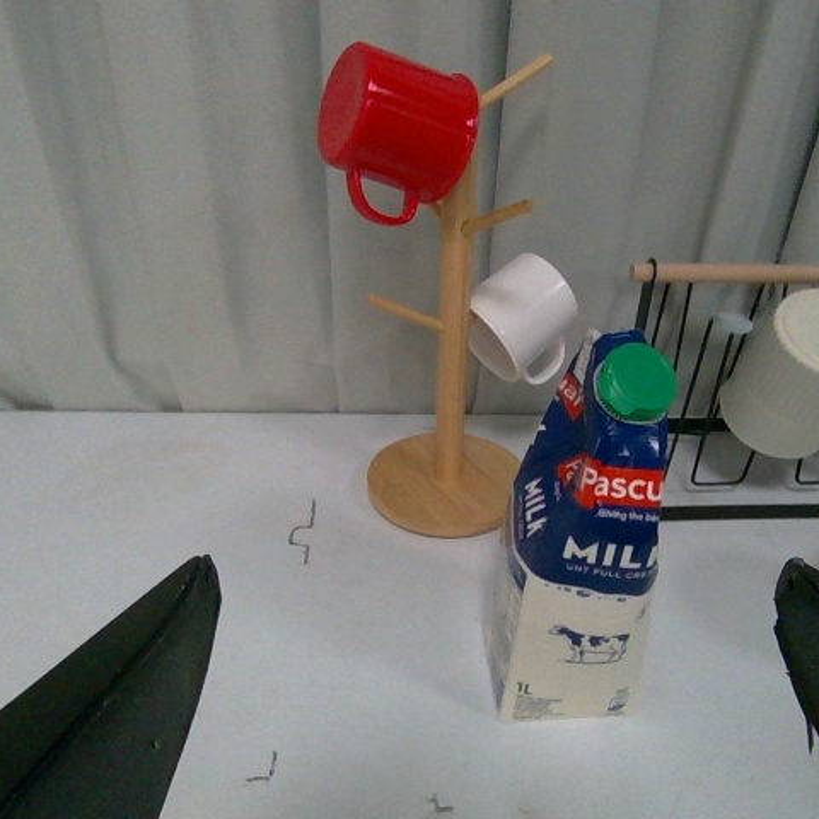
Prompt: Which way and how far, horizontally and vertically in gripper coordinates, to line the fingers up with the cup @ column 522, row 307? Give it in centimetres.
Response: Aligning the claw with the cup @ column 522, row 307 in the end effector's frame takes 6.0 centimetres to the right and 9.7 centimetres down.

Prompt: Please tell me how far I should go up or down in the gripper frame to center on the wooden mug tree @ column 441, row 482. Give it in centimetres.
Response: The gripper's vertical error to the wooden mug tree @ column 441, row 482, expressed in its own frame, is 23.5 centimetres down.

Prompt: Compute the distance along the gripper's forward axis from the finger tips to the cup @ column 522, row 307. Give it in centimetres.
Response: 36.3 centimetres more.

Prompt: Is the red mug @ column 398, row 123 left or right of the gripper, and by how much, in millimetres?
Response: 21 millimetres to the left to line up with the red mug @ column 398, row 123.

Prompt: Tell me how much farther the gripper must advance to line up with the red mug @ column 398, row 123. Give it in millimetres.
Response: 309 millimetres more.

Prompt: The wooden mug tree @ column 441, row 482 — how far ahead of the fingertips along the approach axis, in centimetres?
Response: About 35.4 centimetres.

